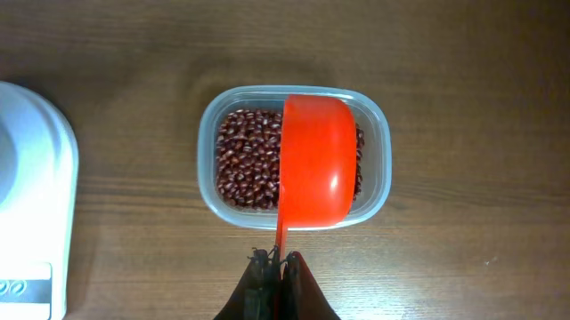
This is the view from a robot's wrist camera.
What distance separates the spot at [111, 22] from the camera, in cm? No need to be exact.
31

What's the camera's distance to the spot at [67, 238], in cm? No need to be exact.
27

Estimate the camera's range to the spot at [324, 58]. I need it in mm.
330

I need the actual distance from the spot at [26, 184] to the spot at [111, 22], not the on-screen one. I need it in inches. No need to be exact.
7

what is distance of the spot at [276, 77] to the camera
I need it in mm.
322

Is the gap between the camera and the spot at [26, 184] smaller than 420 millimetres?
yes

